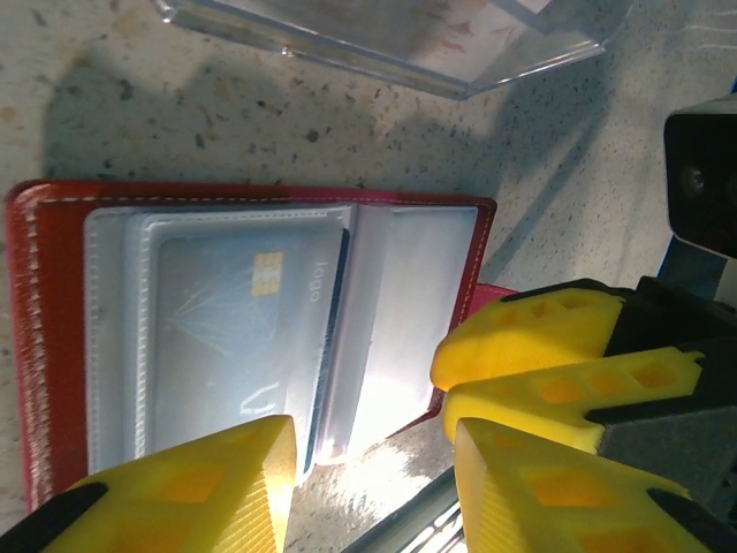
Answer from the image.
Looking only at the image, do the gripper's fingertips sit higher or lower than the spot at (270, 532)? Higher
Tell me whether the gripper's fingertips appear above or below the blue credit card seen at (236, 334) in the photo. Below
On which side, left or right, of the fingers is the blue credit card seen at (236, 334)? Left
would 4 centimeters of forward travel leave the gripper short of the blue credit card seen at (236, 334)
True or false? False
